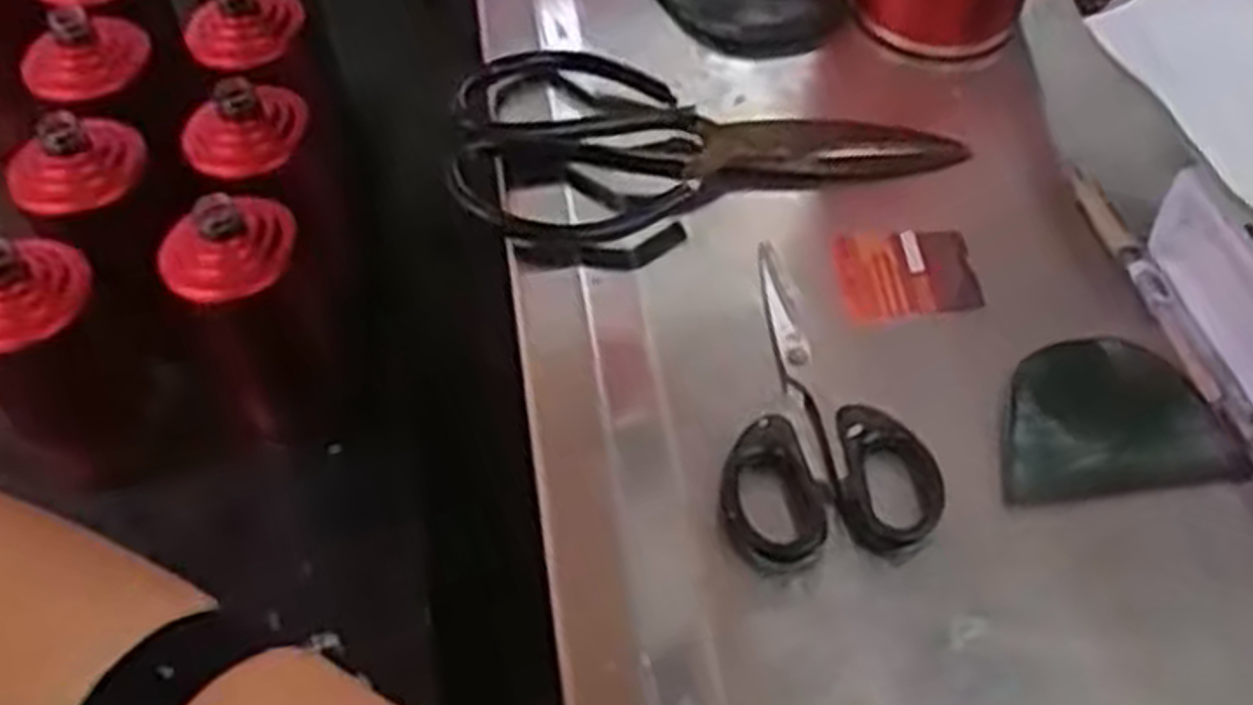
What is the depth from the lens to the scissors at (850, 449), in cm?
42.1
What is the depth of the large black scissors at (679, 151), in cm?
49.4
